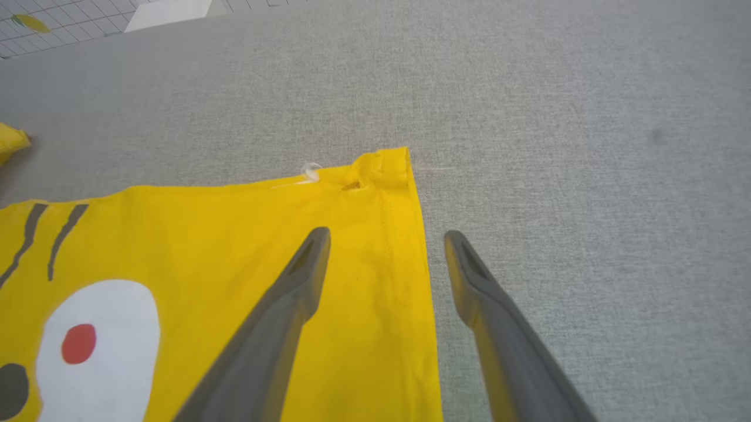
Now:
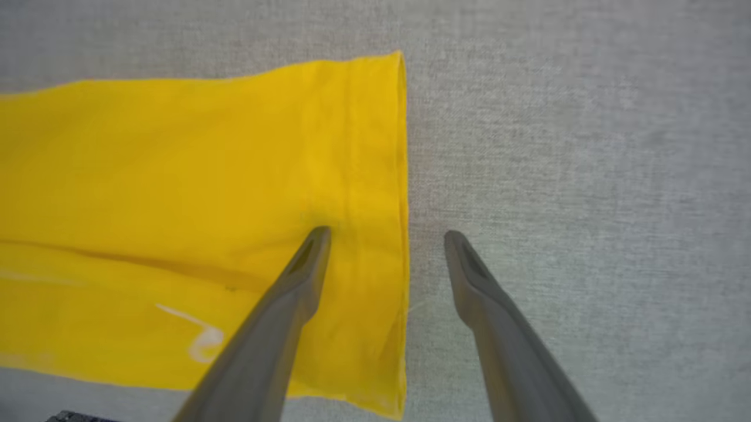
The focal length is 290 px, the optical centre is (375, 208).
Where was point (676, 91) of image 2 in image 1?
[650, 388]
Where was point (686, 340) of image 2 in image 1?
out of view
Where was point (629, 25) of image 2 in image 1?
[600, 337]
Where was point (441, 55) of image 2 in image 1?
[458, 373]
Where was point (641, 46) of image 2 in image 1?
[613, 353]
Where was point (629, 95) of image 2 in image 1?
[613, 397]
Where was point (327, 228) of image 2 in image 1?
moved
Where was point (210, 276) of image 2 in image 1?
out of view
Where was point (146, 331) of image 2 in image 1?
out of view
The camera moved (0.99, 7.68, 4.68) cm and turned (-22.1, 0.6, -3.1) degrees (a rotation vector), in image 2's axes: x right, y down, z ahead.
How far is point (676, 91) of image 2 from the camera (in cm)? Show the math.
Same point in image 1: (650, 388)
Lens distortion: too large to triangulate
Estimated depth: about 9.9 cm
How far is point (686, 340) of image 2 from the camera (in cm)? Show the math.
Same point in image 1: out of view, so can't triangulate
Estimated depth: about 10.6 cm
